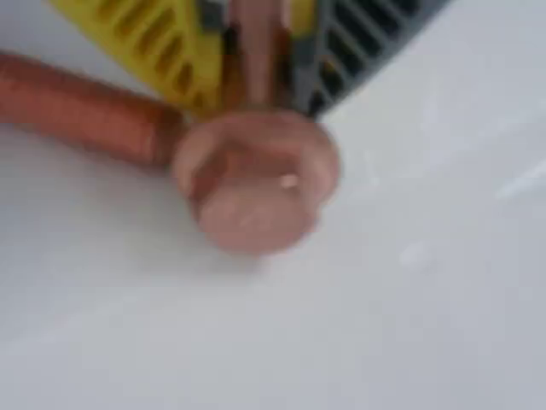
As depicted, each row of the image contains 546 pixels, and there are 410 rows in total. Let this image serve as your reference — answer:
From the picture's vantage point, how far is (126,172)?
0.111 meters

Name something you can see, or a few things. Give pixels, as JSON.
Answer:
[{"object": "white sheet", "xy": [385, 325]}, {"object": "copper-coloured bolt", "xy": [257, 184]}]
